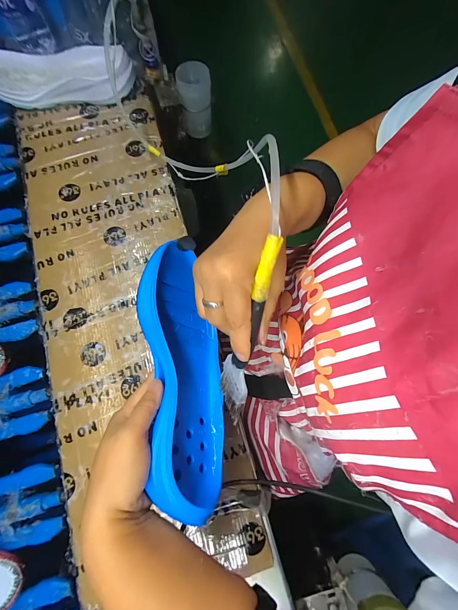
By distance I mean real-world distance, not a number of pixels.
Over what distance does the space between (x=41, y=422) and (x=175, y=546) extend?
306 mm

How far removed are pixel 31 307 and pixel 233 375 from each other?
367 millimetres

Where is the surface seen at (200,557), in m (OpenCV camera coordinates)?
(-0.021, 0.187, 0.200)

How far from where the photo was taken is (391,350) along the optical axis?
15.7cm

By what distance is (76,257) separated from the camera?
0.412 m

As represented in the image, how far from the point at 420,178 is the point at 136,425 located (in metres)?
0.271

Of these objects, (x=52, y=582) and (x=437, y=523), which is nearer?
(x=437, y=523)

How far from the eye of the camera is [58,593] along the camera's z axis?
0.347m

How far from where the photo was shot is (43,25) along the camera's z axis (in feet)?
1.614

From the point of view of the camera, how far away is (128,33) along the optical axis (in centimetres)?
44.2

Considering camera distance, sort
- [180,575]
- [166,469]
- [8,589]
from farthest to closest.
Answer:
[8,589], [166,469], [180,575]

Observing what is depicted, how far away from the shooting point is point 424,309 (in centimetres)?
15.1

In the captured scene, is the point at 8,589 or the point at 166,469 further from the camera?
the point at 8,589

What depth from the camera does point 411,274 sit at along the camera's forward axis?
16.4 cm

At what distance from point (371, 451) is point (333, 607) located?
1.225 feet

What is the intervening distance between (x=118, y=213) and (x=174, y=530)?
41.6 centimetres

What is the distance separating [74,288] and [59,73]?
0.394 metres

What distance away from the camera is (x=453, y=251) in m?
0.148

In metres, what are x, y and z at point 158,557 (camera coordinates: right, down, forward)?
(-0.049, 0.174, 0.186)

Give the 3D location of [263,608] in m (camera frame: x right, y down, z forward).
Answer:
(0.024, 0.213, 0.189)

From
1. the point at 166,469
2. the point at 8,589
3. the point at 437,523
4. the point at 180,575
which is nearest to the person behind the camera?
the point at 437,523

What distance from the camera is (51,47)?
523mm

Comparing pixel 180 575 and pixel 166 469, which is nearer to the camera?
pixel 180 575
